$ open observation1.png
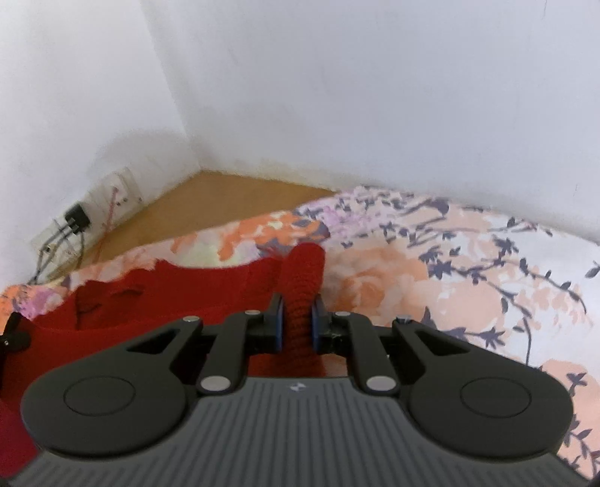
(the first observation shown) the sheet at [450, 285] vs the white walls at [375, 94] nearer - The sheet
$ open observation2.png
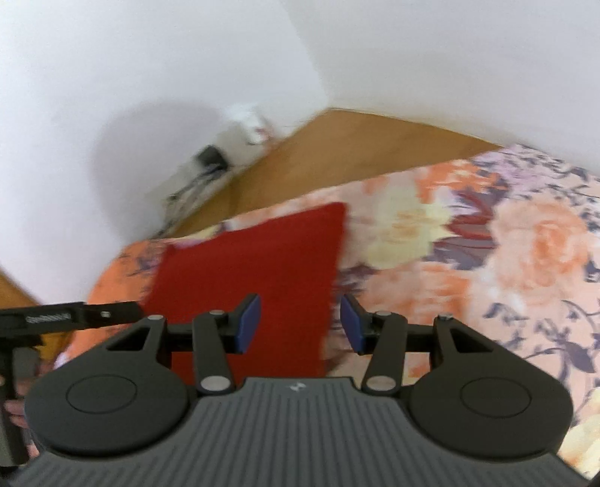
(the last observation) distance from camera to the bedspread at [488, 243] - 23.7 centimetres
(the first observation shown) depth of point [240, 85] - 35.7 centimetres
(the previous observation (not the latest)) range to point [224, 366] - 6.2 centimetres
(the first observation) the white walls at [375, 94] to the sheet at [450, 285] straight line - 18.4 centimetres
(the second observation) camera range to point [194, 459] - 3.3 centimetres
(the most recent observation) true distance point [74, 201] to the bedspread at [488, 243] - 61.3 centimetres
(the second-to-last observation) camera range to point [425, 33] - 16.6 centimetres
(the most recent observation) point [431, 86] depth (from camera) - 34.8 centimetres
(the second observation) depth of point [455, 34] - 24.6 centimetres
